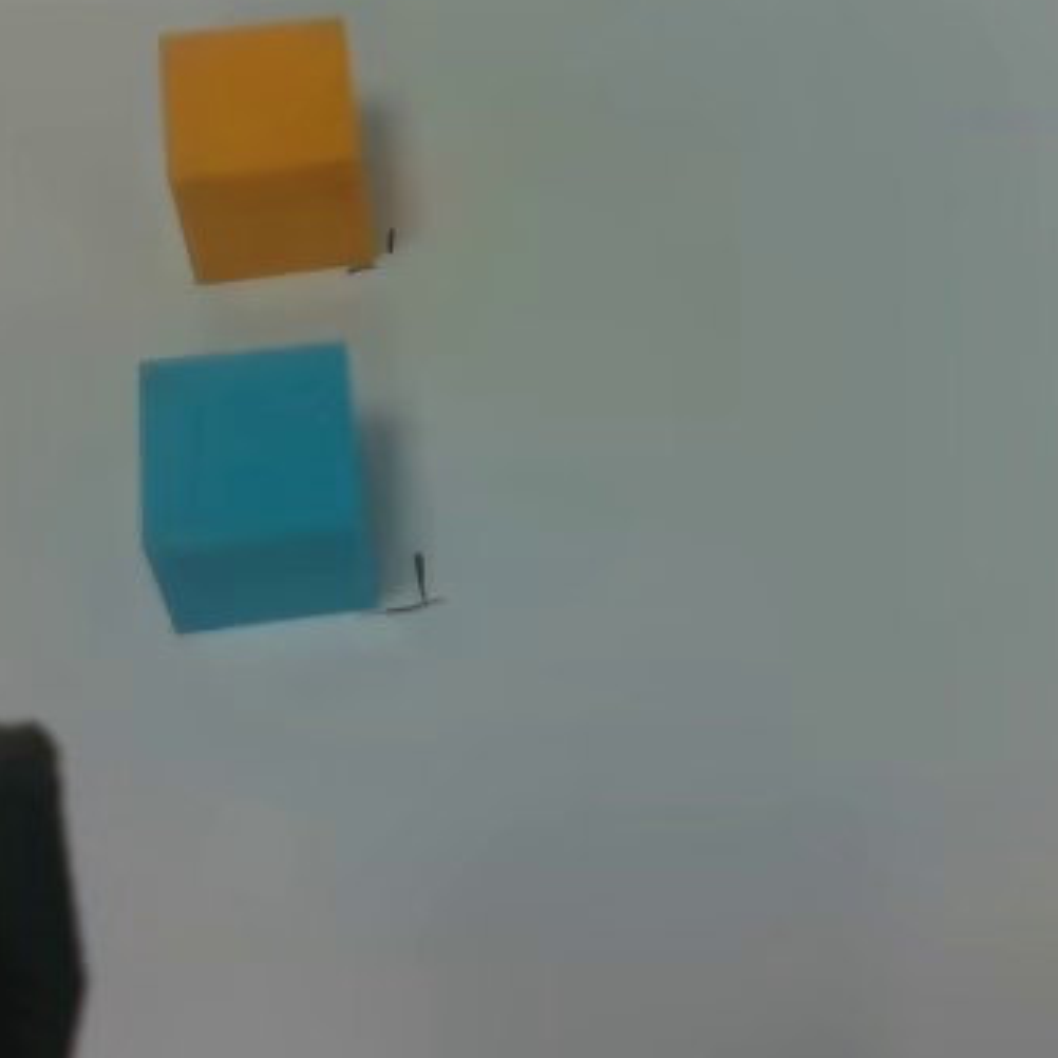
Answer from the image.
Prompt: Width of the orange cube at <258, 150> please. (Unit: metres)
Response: 0.041 m

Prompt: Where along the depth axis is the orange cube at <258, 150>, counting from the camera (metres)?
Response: 0.403 m

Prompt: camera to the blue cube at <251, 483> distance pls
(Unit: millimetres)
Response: 359 mm

